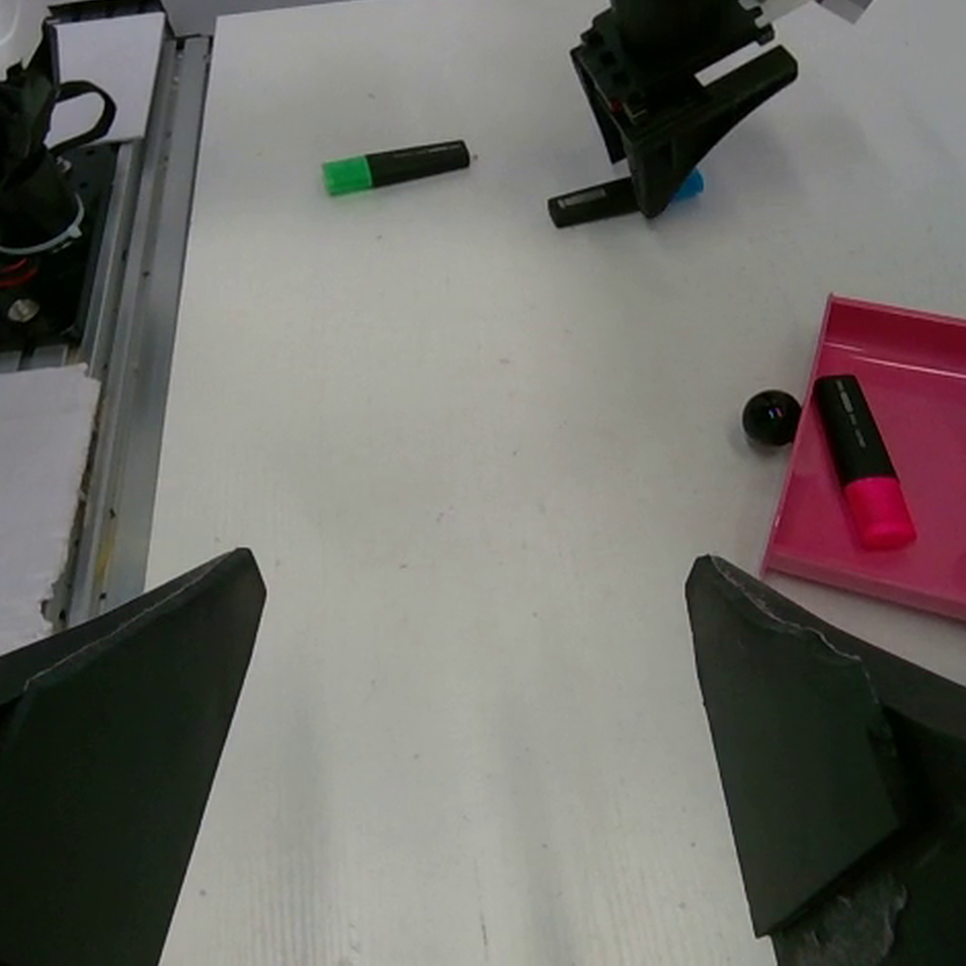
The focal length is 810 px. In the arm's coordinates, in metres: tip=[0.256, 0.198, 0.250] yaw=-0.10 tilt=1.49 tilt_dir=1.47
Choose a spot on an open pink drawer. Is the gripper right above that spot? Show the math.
Open pink drawer: pixel (938, 374)
Where the gripper would land: (499, 834)
Gap right in the image: about 0.244 m
Gap up in the image: about 0.239 m
Image right, in the arm's axes = (cos(yaw), sin(yaw)) = (cos(-0.10), sin(-0.10)) = (0.995, -0.100)
Image up, in the arm's axes = (-sin(yaw), cos(yaw)) = (0.100, 0.995)
Move = gap right * image right + gap up * image up = 0.244 * (0.995, -0.100) + 0.239 * (0.100, 0.995) = (0.267, 0.213) m
Target = tip + move = (0.256, 0.198) + (0.267, 0.213) = (0.523, 0.411) m
Length of the move = sqrt(0.267^2 + 0.213^2) = 0.342 m
Lined up (within 0.02 m)? 0.342 >= 0.02, so no
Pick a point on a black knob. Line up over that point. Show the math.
Black knob: pixel (772, 417)
Where the gripper would land: (499, 834)
Gap right in the image: about 0.139 m
Gap up in the image: about 0.194 m
Image right, in the arm's axes = (cos(yaw), sin(yaw)) = (cos(-0.10), sin(-0.10)) = (0.995, -0.100)
Image up, in the arm's axes = (-sin(yaw), cos(yaw)) = (0.100, 0.995)
Move = gap right * image right + gap up * image up = 0.139 * (0.995, -0.100) + 0.194 * (0.100, 0.995) = (0.158, 0.179) m
Target = tip + move = (0.256, 0.198) + (0.158, 0.179) = (0.414, 0.377) m
Length of the move = sqrt(0.158^2 + 0.179^2) = 0.239 m
Lined up to begin with (within 0.02 m)? 0.239 >= 0.02, so no
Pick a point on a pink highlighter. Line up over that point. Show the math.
Pink highlighter: pixel (860, 464)
Where the gripper would land: (499, 834)
Gap right in the image: about 0.181 m
Gap up in the image: about 0.169 m
Image right, in the arm's axes = (cos(yaw), sin(yaw)) = (cos(-0.10), sin(-0.10)) = (0.995, -0.100)
Image up, in the arm's axes = (-sin(yaw), cos(yaw)) = (0.100, 0.995)
Move = gap right * image right + gap up * image up = 0.181 * (0.995, -0.100) + 0.169 * (0.100, 0.995) = (0.197, 0.150) m
Target = tip + move = (0.256, 0.198) + (0.197, 0.150) = (0.453, 0.348) m
Length of the move = sqrt(0.197^2 + 0.150^2) = 0.248 m
Lined up to begin with (within 0.02 m)? 0.248 >= 0.02, so no
